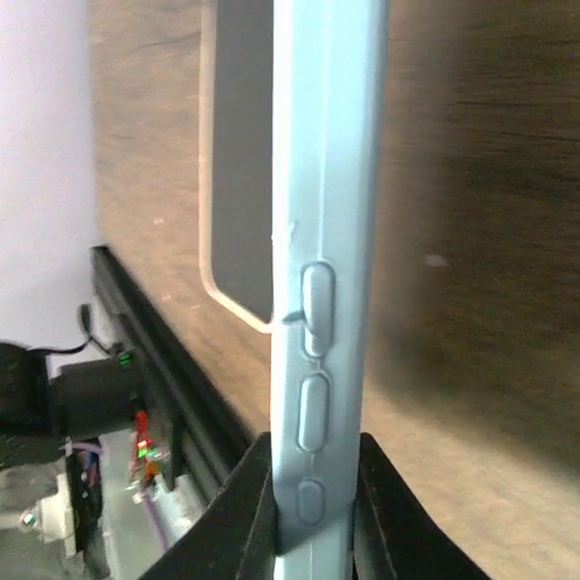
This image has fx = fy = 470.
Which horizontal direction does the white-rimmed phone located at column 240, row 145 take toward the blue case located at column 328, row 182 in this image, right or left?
right
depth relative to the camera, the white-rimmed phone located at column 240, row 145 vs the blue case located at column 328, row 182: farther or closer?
farther
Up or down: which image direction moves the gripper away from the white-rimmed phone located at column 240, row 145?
down
